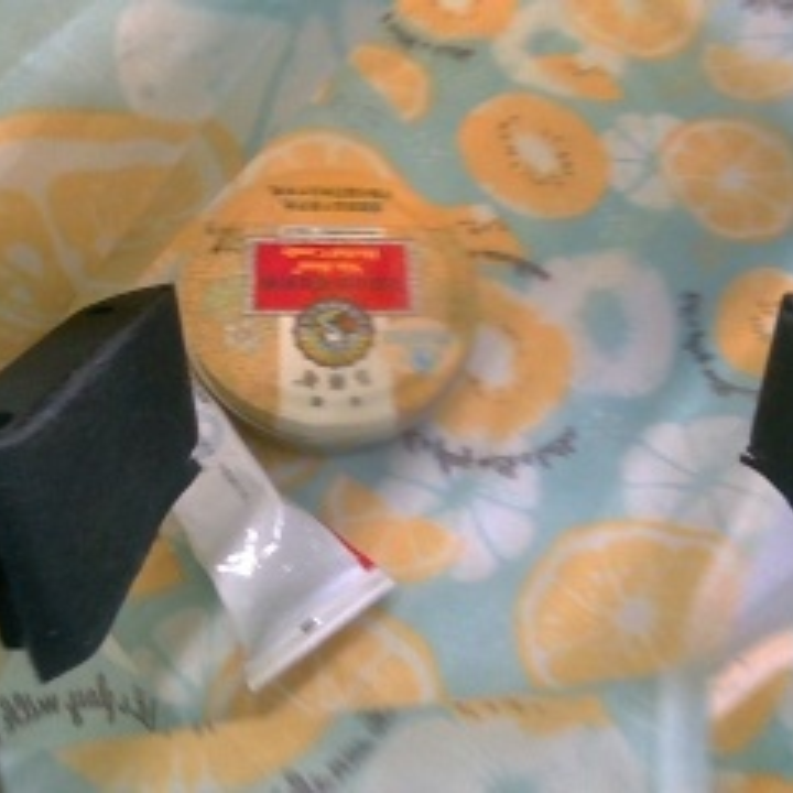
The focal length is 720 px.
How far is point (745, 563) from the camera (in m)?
0.181
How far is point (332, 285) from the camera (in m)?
0.171
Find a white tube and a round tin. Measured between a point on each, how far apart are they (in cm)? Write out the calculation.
White tube: pixel (272, 563), depth ≈ 15.0 cm
Round tin: pixel (325, 315), depth ≈ 16.7 cm
Gap in the image plane ≈ 5.4 cm
Depth gap = 16.7 − 15.0 = 1.7 cm
Distance = √(gap in the image plane² + depth gap²) = √(5.4² + 1.7²) = 5.7 cm
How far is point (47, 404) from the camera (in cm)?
7.0
